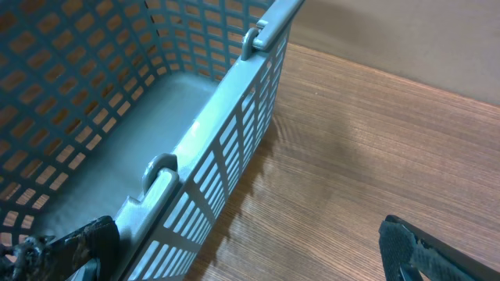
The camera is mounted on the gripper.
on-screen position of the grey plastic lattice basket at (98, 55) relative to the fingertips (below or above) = above
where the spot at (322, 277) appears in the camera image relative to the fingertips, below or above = below
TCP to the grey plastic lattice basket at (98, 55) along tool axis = 29.7 centimeters
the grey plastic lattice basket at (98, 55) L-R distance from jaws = 21.3 centimeters to the left
